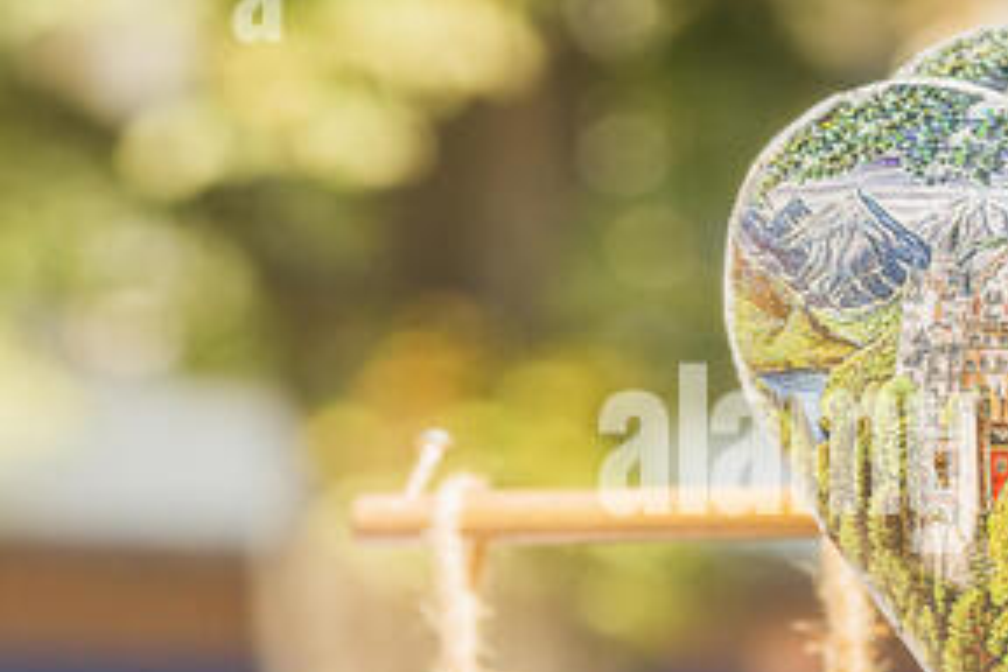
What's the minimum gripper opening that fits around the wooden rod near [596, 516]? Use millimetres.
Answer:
8 millimetres
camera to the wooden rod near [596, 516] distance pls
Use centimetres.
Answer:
40.4 centimetres
